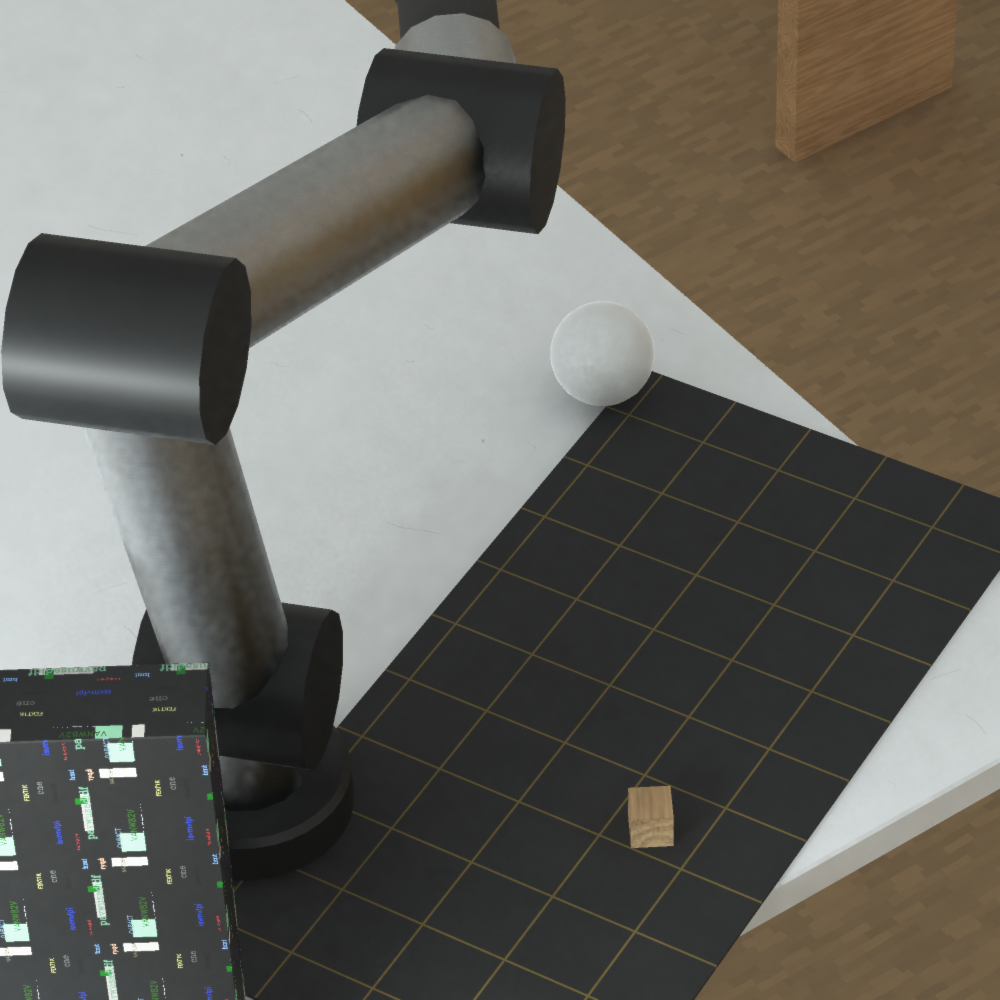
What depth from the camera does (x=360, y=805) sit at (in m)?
2.465

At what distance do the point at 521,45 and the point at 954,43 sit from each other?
1.520 feet

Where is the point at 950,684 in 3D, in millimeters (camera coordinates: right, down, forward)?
(269, 110, 2526)

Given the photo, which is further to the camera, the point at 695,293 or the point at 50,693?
the point at 695,293

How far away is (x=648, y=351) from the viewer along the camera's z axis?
2.681 meters

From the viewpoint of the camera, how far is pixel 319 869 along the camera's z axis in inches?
95.65

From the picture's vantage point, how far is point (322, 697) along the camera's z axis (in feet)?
7.825

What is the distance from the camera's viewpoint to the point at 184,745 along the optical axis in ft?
6.882

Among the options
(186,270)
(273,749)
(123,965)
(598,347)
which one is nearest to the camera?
(186,270)

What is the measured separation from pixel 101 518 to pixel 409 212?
484 millimetres

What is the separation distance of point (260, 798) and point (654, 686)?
0.264 metres

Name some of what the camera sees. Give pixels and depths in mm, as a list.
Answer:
- ball (602, 353): 2664 mm

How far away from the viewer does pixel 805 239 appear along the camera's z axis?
167.05 inches

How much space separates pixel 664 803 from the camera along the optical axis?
95.51 inches

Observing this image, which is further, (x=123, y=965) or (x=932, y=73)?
(x=932, y=73)

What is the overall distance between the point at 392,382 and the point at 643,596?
258 millimetres

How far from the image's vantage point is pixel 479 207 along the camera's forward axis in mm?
2331

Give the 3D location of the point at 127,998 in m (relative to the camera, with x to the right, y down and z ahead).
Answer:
(-0.197, 0.263, 2.230)
